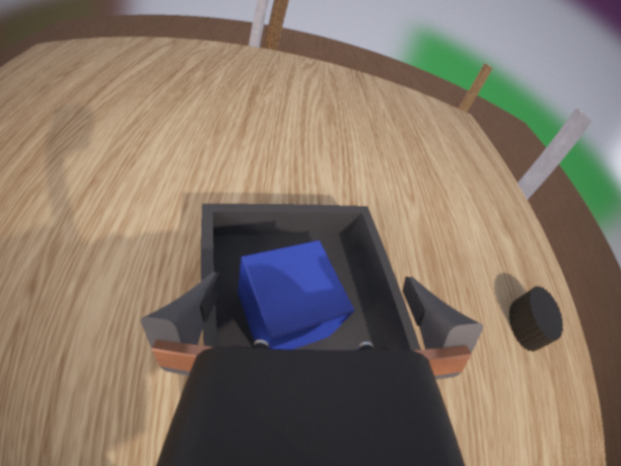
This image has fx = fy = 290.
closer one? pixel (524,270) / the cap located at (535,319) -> The cap located at (535,319), I think.
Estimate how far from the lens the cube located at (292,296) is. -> 13.9 cm or so.
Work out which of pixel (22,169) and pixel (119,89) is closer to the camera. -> Pixel (22,169), it seems.
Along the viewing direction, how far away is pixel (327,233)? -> Its depth is about 22.9 cm.
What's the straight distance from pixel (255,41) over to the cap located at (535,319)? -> Straight line: 180.4 cm.
